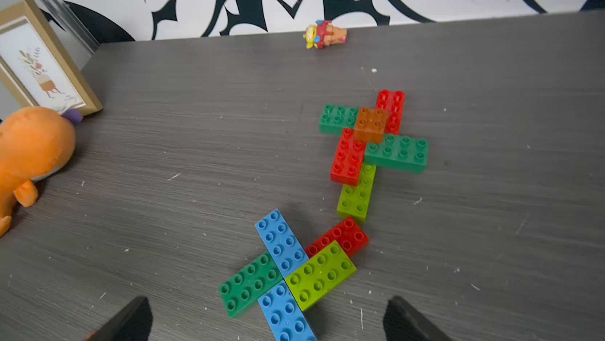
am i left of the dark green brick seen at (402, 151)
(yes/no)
yes
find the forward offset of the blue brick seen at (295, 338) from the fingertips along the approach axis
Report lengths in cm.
7.0
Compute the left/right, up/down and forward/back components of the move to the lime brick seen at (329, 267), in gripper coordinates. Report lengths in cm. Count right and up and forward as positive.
[+5.4, -9.8, +11.0]
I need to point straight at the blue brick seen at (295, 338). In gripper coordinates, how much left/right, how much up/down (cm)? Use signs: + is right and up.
[+2.0, -13.7]
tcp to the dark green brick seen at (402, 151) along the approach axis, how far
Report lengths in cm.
19.2
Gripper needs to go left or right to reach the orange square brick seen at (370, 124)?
right
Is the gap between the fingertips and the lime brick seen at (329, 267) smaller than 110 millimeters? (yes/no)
no
